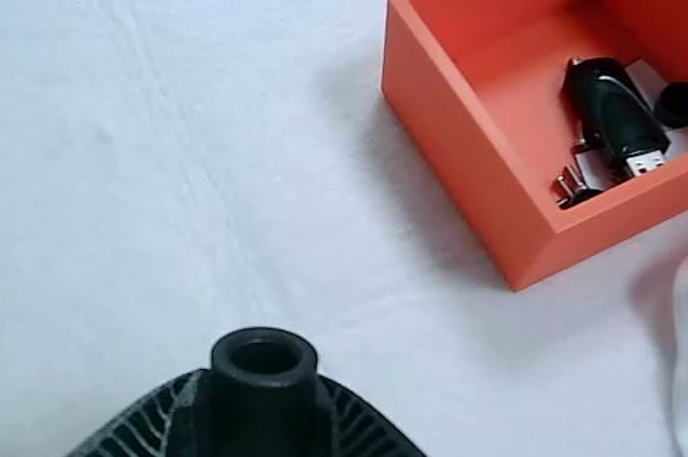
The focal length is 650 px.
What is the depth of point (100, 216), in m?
0.264
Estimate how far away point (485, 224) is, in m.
0.231
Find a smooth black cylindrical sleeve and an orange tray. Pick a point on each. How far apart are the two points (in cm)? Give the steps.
Smooth black cylindrical sleeve: at (262, 447), depth: about 12.3 cm
Orange tray: at (464, 139), depth: about 21.9 cm
Offset in the image plane: about 10.4 cm
Depth offset = 21.9 - 12.3 = 9.6 cm
Distance = sqrt(offset in the image plane^2 + depth offset^2) = sqrt(10.4^2 + 9.6^2) = 14.2 cm
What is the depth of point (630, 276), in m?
0.231
